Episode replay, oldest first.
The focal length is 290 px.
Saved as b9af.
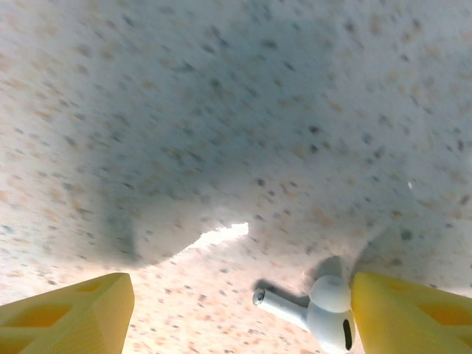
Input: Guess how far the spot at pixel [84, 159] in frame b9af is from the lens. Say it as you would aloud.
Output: nine centimetres
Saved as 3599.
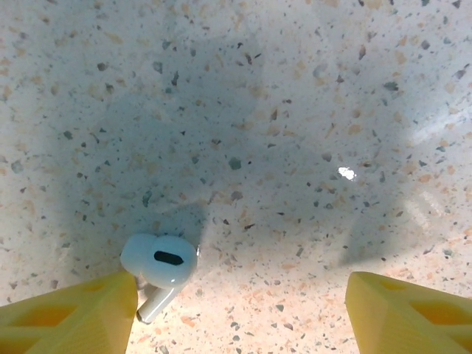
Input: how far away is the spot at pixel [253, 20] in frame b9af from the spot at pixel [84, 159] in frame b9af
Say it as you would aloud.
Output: six centimetres
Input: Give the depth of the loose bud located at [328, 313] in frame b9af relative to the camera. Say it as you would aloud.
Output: nine centimetres
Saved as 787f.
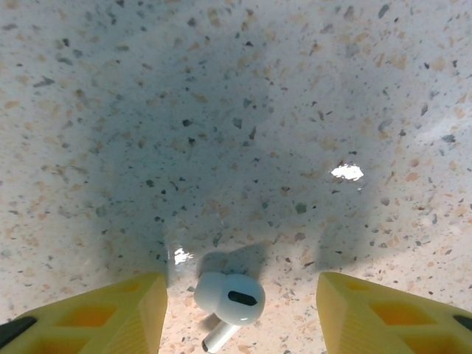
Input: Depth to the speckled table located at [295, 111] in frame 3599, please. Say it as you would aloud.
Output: eight centimetres
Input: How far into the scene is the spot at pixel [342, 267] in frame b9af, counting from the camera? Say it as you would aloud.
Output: nine centimetres
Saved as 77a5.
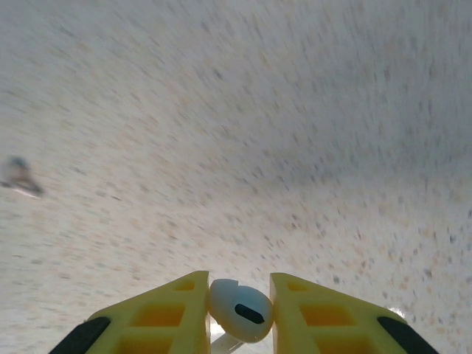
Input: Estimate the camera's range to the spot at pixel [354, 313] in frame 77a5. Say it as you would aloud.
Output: six centimetres
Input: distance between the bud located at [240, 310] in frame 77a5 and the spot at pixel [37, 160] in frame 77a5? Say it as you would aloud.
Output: nineteen centimetres
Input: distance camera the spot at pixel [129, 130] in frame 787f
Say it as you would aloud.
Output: eight centimetres
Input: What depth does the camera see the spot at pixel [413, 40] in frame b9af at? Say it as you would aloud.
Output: seven centimetres
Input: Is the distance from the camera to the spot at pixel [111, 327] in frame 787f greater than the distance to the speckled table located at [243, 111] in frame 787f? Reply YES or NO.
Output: NO
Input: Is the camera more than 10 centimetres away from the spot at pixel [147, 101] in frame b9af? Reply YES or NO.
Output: NO
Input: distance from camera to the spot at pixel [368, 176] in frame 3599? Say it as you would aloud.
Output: nine centimetres
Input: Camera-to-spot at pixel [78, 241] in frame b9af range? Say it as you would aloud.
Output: ten centimetres
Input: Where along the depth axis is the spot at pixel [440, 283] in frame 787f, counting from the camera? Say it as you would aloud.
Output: eleven centimetres
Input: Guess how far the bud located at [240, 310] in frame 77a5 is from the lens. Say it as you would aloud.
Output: eight centimetres
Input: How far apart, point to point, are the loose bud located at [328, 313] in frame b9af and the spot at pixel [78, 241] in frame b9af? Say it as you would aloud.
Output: nine centimetres
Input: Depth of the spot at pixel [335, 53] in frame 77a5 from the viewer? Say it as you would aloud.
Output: seventeen centimetres
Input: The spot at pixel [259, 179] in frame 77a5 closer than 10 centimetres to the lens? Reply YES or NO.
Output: NO
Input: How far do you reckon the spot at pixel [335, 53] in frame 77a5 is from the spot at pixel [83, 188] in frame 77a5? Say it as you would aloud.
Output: eighteen centimetres
